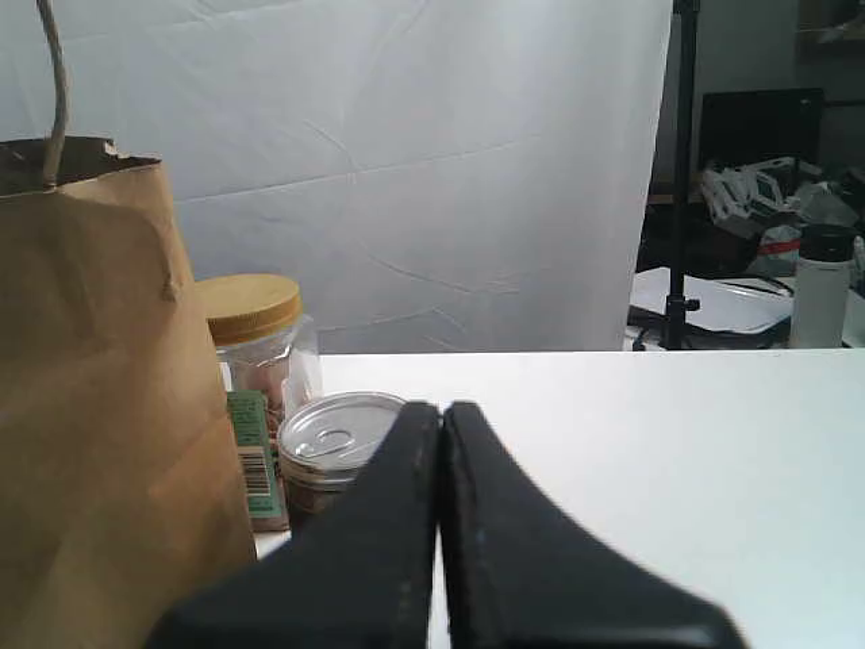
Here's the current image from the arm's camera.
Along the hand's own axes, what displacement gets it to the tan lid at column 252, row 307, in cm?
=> left: 11.5, down: 8.4, forward: 30.5
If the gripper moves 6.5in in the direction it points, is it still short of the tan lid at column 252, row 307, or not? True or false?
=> True
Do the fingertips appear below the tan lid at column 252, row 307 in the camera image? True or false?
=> True
